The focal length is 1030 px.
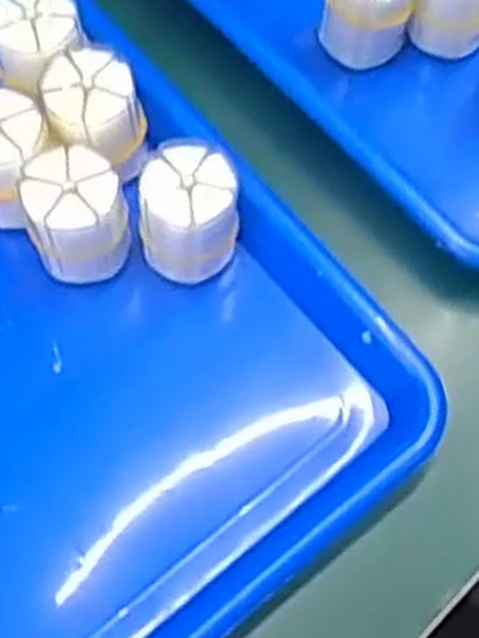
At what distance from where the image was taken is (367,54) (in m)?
0.490

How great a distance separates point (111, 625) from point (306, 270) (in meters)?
0.166

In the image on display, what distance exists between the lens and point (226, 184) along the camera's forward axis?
408 millimetres

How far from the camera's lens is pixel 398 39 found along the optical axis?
491mm

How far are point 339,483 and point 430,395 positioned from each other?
52 mm

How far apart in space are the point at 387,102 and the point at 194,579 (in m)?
0.249

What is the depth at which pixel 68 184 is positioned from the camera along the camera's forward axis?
0.407 meters

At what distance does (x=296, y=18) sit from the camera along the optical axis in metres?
0.507

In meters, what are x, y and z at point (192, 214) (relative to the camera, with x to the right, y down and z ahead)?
(-0.018, -0.041, 0.402)

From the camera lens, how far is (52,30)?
0.434 meters

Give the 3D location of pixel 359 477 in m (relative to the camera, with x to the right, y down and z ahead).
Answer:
(0.049, 0.065, 0.420)

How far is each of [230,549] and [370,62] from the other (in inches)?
9.38

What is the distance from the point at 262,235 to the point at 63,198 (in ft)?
0.297

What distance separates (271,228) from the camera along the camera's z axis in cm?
44.5

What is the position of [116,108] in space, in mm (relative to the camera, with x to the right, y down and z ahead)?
(-50, -86, 425)

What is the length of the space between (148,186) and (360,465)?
0.142m

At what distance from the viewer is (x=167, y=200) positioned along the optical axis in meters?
0.405

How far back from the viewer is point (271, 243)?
1.466ft
